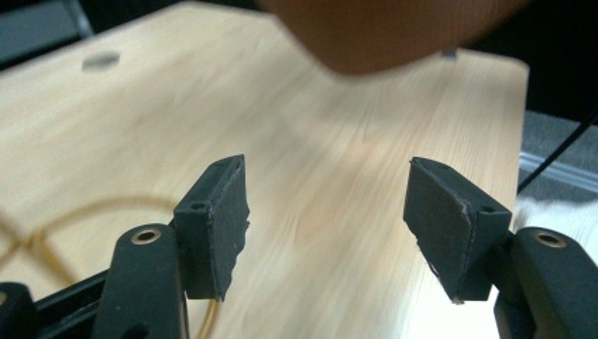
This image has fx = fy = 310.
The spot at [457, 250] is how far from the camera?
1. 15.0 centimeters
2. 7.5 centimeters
2. 7.5 centimeters
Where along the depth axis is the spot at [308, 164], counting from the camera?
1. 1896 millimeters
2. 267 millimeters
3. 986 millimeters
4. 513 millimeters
2. 267 millimeters
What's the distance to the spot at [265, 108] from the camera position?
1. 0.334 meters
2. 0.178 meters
1. 0.334 meters
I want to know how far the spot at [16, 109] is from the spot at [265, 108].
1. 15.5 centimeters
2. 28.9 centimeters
2. 28.9 centimeters
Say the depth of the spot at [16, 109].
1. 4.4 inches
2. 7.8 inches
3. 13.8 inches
3. 13.8 inches
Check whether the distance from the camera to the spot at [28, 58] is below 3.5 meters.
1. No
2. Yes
2. Yes
